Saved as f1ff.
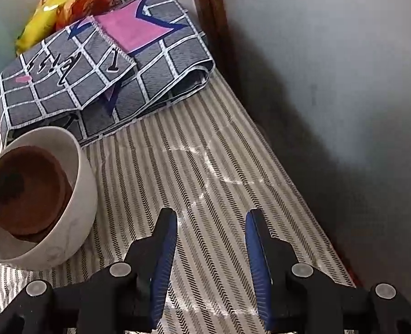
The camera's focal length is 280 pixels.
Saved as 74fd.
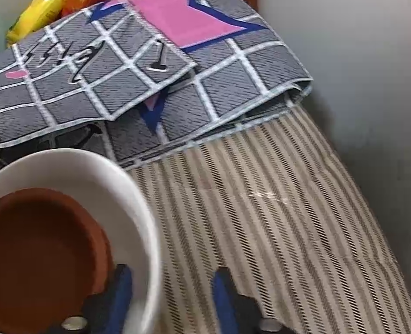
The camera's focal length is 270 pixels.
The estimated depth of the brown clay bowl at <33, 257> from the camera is 10.2 centimetres.
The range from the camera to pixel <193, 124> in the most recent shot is 18.9 centimetres.
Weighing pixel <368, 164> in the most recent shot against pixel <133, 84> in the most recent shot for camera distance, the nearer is pixel <133, 84> in the most recent shot.
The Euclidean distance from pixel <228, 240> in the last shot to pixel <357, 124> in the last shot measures 25.4 centimetres.
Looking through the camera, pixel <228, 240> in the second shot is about 14.7 centimetres away.
